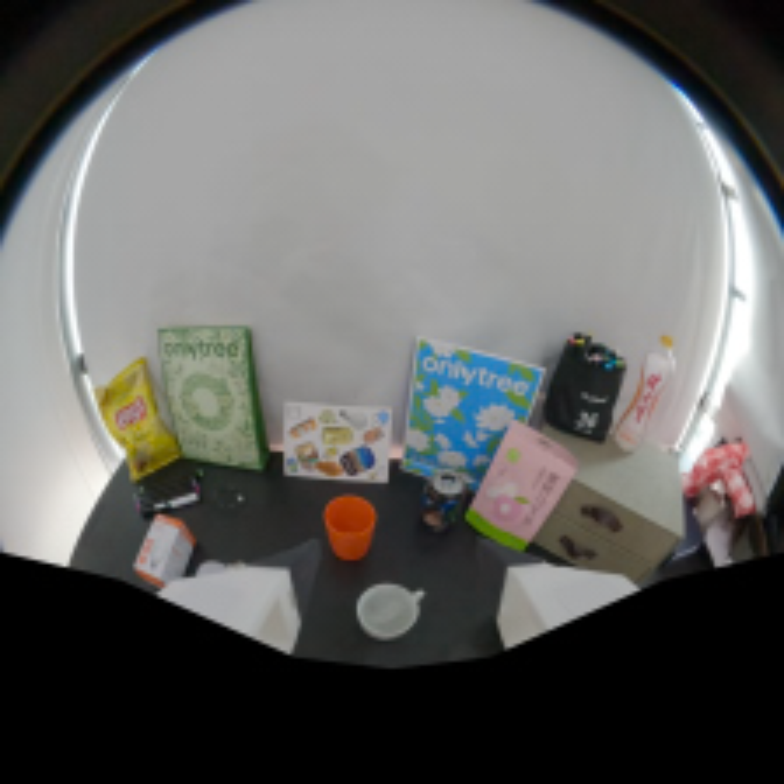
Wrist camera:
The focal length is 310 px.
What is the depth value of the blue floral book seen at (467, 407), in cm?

Looks like 50.2 centimeters.

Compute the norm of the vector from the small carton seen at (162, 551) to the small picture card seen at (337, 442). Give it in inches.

About 15.1 inches.

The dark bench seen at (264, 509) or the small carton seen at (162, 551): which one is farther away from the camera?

The dark bench, by depth.

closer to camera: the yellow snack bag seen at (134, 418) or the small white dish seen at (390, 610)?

The small white dish is in front.

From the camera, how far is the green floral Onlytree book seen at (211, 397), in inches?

It's about 19.6 inches away.

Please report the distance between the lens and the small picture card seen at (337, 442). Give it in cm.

Close to 57.6 centimeters.

